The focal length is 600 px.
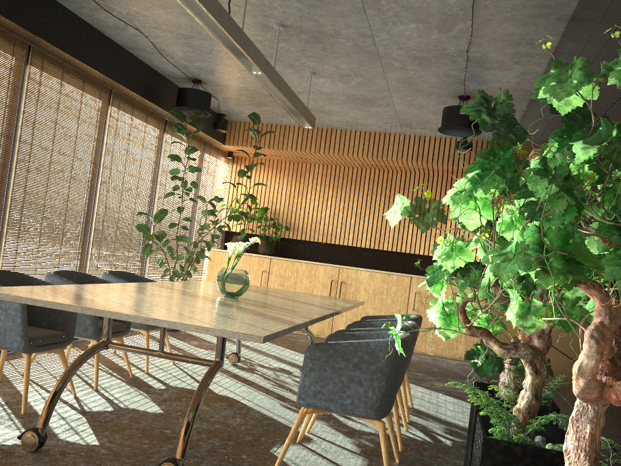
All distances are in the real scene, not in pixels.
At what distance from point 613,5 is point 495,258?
2776mm

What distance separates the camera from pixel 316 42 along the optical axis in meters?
6.01

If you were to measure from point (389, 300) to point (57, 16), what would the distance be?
6512 mm

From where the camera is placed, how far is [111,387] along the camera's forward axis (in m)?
5.20

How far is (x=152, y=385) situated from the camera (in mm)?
5459

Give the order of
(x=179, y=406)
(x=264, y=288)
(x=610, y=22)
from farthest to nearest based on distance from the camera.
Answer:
(x=264, y=288) > (x=179, y=406) > (x=610, y=22)

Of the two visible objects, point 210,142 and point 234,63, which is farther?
point 210,142

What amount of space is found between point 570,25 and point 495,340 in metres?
3.68

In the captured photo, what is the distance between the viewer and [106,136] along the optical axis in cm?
727

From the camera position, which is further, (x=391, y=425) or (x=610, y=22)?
(x=391, y=425)

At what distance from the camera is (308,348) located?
374cm

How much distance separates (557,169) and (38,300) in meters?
3.01

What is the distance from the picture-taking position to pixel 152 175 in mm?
8484

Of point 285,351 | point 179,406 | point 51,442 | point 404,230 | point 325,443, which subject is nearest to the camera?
point 51,442

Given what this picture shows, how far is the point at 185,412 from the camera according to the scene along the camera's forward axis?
4744mm

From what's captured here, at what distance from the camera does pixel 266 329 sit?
3364mm

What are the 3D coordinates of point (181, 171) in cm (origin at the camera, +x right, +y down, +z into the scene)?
(-202, -96, 937)

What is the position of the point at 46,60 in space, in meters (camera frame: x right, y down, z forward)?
(-2.69, -1.75, 6.08)

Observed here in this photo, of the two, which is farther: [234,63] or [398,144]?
[398,144]

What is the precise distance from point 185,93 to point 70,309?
16.4 ft

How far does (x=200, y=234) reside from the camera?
969cm

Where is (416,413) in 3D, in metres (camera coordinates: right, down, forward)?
(1.02, 1.73, 5.73)

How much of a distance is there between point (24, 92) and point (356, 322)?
3928mm
